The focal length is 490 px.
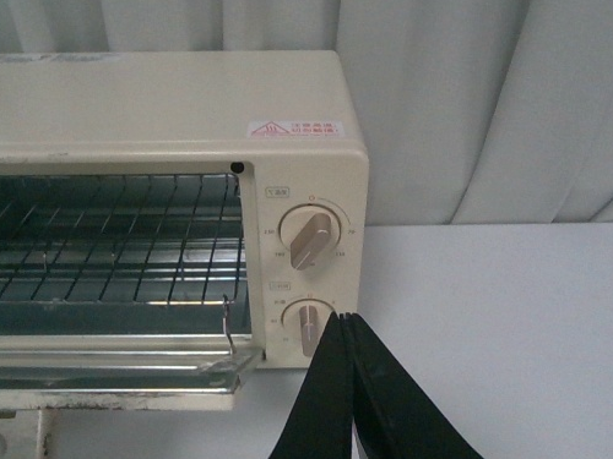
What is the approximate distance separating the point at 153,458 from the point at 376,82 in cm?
35.2

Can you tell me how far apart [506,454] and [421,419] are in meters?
0.327

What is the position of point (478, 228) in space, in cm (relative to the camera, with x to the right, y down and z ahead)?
(19.3, -0.2, 55.5)

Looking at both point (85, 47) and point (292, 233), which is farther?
point (85, 47)

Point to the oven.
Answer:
[128, 111]

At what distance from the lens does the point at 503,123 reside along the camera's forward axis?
0.461m

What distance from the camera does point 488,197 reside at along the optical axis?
1.729ft

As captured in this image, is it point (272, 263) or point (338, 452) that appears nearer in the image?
point (338, 452)

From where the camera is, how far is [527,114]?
455 millimetres

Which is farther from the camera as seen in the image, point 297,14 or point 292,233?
point 297,14

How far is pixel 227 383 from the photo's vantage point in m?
0.208

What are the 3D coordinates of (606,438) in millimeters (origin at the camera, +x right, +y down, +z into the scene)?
(213, 149, 358)

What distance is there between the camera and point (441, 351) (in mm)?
417

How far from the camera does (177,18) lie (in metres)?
0.397

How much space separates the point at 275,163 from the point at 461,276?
11.71 inches

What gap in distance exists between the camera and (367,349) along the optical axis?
0.085m

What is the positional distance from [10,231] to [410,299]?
1.231 ft

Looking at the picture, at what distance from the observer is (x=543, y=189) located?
517 mm
